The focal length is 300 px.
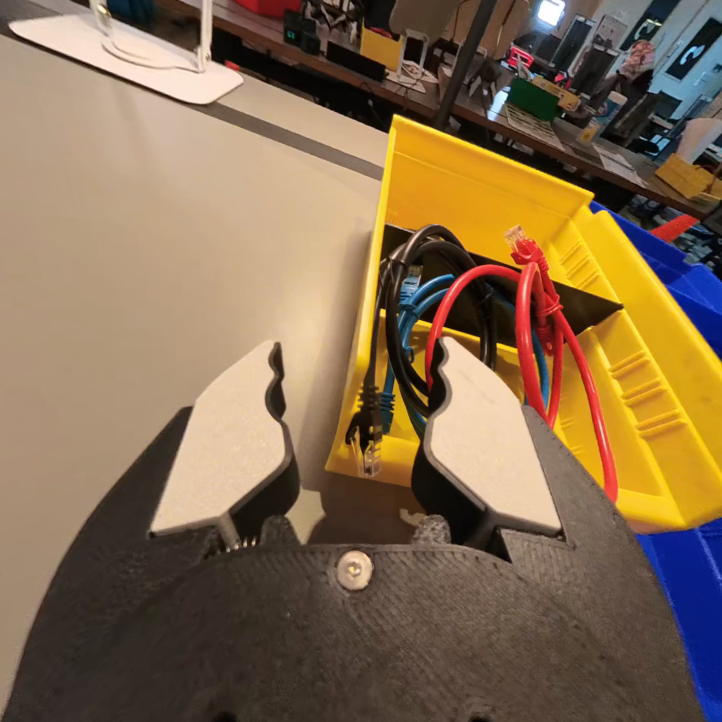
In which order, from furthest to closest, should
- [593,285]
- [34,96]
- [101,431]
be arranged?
[34,96]
[593,285]
[101,431]

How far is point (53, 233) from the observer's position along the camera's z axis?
0.718ft

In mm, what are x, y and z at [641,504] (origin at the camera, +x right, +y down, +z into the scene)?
(155, 79, 167)

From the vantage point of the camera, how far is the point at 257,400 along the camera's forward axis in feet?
0.301

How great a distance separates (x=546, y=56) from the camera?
2861mm

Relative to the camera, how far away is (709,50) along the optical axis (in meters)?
4.639

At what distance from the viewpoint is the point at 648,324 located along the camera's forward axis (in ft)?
0.700

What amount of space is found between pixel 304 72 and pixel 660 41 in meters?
7.025

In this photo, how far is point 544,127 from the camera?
1.555m

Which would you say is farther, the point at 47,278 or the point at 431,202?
the point at 431,202

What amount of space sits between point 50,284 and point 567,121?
2601mm

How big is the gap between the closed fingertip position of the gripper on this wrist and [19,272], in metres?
0.230

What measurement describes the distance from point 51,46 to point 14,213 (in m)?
0.318

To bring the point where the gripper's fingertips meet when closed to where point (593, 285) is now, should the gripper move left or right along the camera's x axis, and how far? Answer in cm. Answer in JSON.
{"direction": "right", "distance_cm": 20.3}

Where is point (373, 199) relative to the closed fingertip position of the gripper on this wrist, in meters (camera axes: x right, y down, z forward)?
(0.017, -0.197, 0.241)

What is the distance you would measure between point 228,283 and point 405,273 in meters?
0.158

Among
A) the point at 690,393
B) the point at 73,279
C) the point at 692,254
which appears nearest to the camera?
the point at 690,393

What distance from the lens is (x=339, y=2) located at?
1.557 metres

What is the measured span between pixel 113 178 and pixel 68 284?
13.4cm

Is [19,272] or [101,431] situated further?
[19,272]

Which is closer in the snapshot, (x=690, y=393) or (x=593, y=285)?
(x=690, y=393)

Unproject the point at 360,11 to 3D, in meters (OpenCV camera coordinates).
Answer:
(-0.005, -1.809, 1.566)

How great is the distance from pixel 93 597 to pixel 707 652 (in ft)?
1.634

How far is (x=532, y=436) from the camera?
0.260ft

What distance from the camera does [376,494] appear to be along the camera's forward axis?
183 mm

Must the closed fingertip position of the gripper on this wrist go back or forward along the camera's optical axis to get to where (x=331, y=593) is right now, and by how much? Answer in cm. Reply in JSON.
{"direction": "back", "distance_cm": 9.7}

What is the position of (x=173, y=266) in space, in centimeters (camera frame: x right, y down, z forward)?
(-14.5, -7.3, 23.4)
